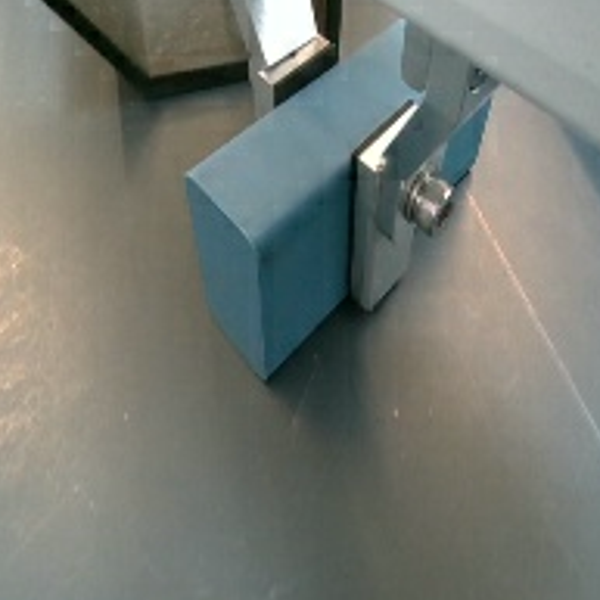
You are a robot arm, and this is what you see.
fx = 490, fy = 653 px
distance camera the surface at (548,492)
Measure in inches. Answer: 4.6
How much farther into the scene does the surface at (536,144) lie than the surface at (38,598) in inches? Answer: 3.0
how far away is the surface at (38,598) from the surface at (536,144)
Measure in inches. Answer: 7.5
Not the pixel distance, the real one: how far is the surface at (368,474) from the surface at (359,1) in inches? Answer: 7.0
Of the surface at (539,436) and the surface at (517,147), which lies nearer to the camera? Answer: surface at (539,436)
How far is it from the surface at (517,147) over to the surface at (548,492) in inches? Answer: 4.1
